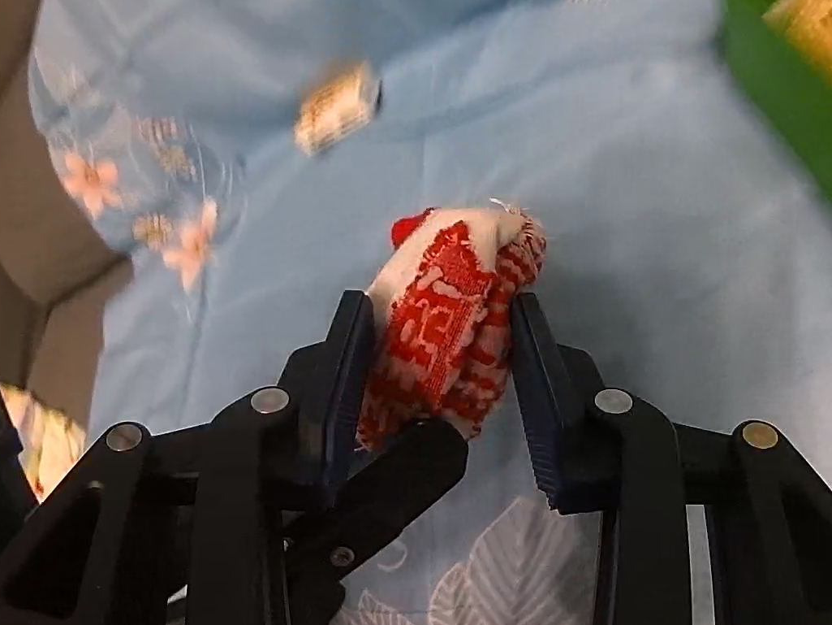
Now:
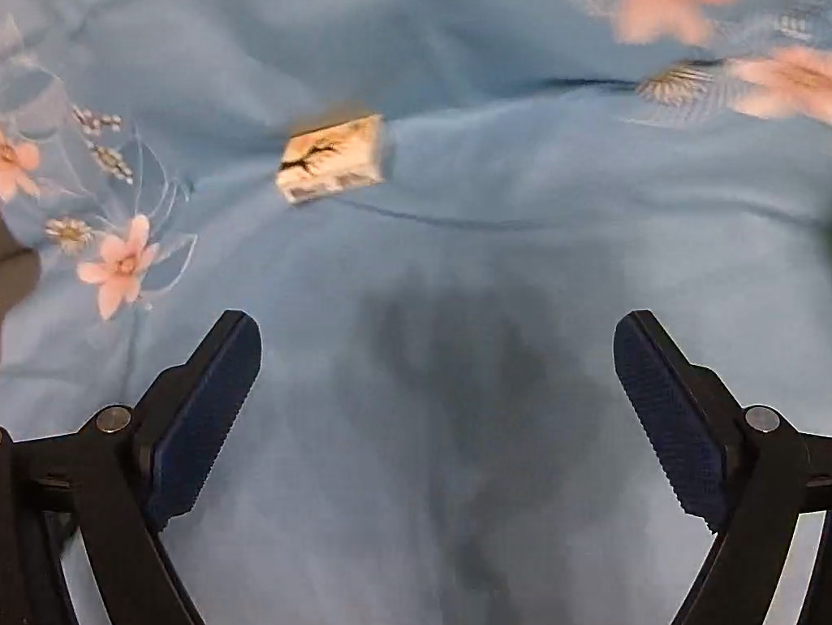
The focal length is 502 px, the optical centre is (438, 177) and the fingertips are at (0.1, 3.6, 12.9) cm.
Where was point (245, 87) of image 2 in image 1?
[262, 72]
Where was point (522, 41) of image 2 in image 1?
out of view
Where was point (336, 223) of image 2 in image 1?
[346, 160]
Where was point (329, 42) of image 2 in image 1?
[311, 20]
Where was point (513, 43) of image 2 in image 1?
out of view
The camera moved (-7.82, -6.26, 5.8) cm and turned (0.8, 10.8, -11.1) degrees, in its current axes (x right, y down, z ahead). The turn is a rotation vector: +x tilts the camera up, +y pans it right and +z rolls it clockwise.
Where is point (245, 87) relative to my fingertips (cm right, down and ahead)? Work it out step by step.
In image 1: (262, 72)
Lens distortion: small
Corrected for the turn = (262, 72) rotated by (-0.8, -10.8, 11.1) degrees = (174, 26)
Shift in x = 174 − 245 = -71 px
Pixels from centre = 174 − 438 = -264 px
Depth = (focal length × move right − pixels from centre × move ahead) ÷ shift = (502 × (-7.82) − (-264) × 5.8) ÷ (-71) = (-3925.64 − (-1531.2)) ÷ (-71) = -2394.44 ÷ (-71) = 33.7 cm
Right of the camera ≈ -13.9 cm
Down from the camera ≈ -6.5 cm
Offset = (right, down, depth) − fingertips = (-13.9, -6.5, 33.7) − (0.1, 3.6, 12.9) = (-14.0, -10.1, 20.8) cm
Between the fingers? no
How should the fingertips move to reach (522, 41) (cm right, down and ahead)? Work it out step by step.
In image 1: out of view, so can't triangulate
Estimated depth ≈ 27.6 cm
Right of the camera ≈ 4.8 cm
Down from the camera ≈ -7.8 cm
Offset = (right, down, depth) − fingertips = (4.8, -7.8, 27.6) − (0.1, 3.6, 12.9) = (4.7, -11.4, 14.7) cm
Between the fingers? no
